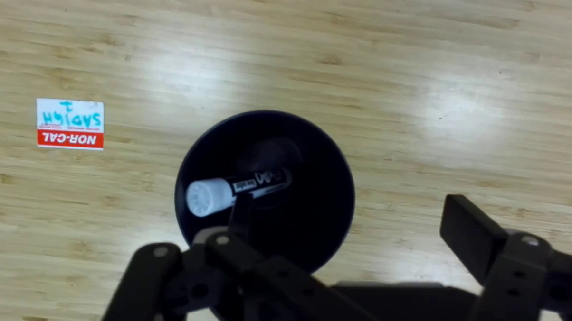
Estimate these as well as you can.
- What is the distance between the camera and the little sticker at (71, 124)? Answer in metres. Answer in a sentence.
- From the viewpoint of this photo, the little sticker at (71, 124) is 0.273 m away.
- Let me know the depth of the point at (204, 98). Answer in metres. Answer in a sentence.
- From the lens, the point at (204, 98) is about 0.277 m away.
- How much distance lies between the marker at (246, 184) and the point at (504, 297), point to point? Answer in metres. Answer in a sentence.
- In the real scene, the marker at (246, 184) and the point at (504, 297) are separated by 0.142 m, point to point.
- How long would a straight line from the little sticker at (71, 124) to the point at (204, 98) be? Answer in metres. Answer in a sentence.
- A string stretched from the little sticker at (71, 124) to the point at (204, 98) would measure 0.105 m.
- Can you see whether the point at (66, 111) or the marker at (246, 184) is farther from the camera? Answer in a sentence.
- Between the point at (66, 111) and the marker at (246, 184), the object deeper in the scene is the point at (66, 111).
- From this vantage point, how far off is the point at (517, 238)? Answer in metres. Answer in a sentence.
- Relative to the camera, the point at (517, 238) sits at a depth of 0.116 m.
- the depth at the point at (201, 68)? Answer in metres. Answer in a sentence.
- The range from the camera to the point at (201, 68) is 0.275 m.
